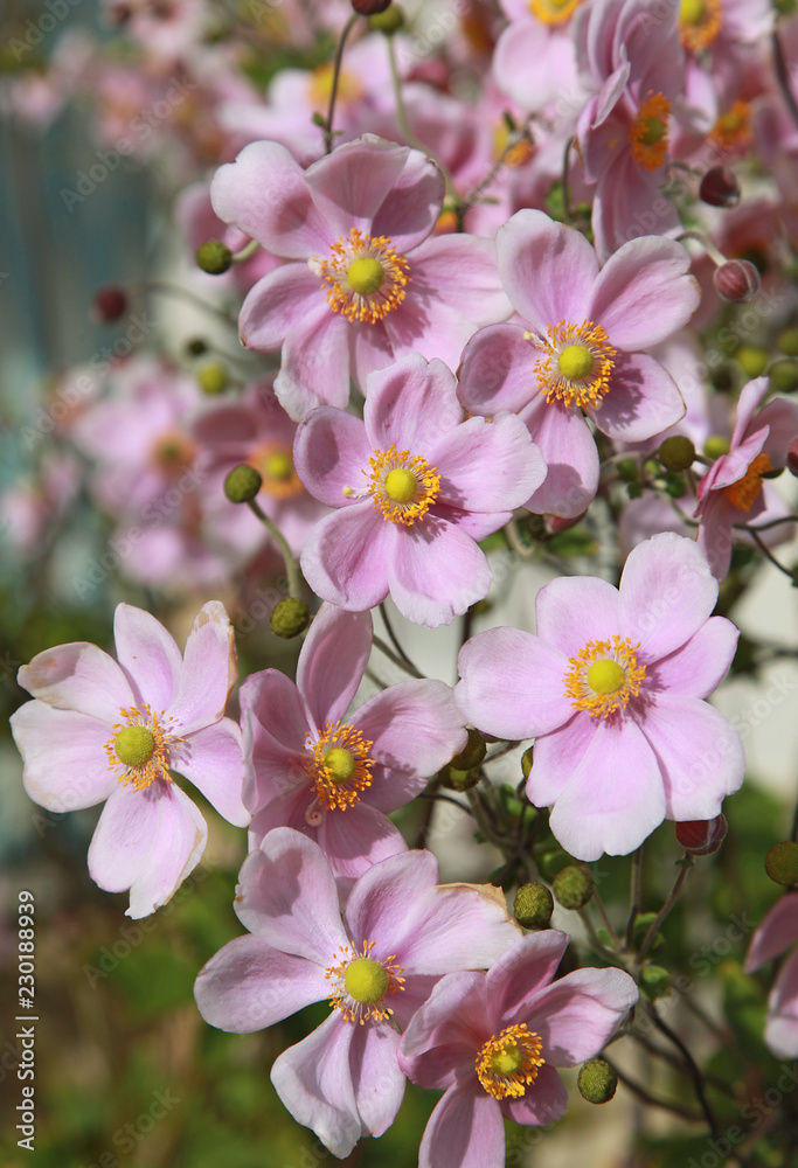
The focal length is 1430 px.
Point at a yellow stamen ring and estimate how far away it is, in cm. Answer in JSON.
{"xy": [575, 365], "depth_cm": 27.8}
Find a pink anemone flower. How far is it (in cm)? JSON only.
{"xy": [616, 699], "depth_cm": 26.7}
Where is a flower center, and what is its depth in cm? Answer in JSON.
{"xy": [363, 277], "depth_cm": 29.1}
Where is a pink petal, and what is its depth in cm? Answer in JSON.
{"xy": [610, 795], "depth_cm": 25.6}
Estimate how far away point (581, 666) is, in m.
0.269
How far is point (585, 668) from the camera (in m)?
0.270
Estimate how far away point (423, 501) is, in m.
0.279
